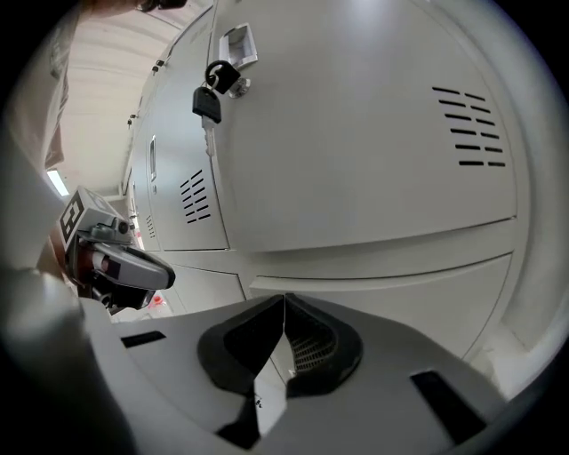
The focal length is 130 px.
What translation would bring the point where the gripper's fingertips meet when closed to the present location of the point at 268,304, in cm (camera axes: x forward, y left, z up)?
(-1.5, 0.6, -0.4)

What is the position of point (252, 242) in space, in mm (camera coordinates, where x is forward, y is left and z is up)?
(105, 26, -12)

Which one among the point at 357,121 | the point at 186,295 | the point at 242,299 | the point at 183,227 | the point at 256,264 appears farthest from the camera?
the point at 186,295

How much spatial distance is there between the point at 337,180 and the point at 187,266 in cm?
26.9

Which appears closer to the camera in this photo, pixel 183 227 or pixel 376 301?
pixel 376 301

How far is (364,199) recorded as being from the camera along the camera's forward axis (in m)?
0.070

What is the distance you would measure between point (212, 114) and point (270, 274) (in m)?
0.136

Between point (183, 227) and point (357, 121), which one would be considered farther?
point (183, 227)

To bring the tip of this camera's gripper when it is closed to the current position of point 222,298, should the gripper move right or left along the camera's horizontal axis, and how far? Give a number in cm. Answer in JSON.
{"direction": "left", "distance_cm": 8.8}

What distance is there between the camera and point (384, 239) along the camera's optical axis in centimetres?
7.0

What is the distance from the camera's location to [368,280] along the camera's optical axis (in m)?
0.088

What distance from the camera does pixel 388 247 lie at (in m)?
0.077

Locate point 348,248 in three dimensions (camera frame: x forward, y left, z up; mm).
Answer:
(88, -43, -15)

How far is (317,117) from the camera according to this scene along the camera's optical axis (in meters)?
0.068

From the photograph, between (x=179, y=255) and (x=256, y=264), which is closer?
(x=256, y=264)

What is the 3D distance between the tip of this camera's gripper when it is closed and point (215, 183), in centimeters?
12.5

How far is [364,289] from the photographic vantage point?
0.085 m

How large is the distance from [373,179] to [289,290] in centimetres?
11.1

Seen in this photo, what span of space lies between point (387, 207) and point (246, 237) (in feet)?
0.329

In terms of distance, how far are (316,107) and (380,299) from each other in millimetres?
141

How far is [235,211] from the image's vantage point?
10.5 centimetres

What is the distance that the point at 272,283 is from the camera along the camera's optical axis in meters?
0.126

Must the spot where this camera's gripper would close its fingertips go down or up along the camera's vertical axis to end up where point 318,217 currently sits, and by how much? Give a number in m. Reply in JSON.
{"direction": "up", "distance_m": 0.059}

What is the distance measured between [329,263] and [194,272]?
0.223 m

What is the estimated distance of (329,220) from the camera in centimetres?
8.0

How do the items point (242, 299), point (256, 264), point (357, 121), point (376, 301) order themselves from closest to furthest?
point (357, 121)
point (376, 301)
point (256, 264)
point (242, 299)

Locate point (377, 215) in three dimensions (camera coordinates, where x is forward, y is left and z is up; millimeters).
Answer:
(69, -53, 7)
